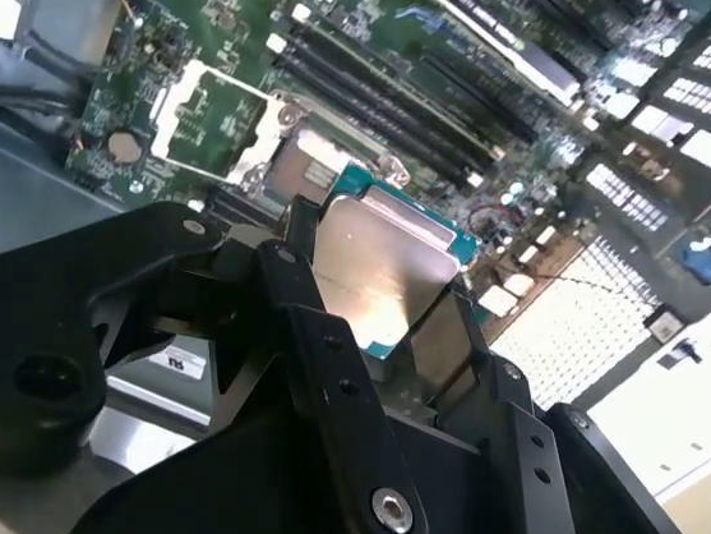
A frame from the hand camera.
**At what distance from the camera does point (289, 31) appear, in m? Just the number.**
0.282

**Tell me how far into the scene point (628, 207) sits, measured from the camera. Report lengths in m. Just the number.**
0.279

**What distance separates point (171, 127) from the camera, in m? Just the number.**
0.290

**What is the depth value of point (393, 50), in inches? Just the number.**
11.7

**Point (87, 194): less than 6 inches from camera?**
no

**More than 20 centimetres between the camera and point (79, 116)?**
yes

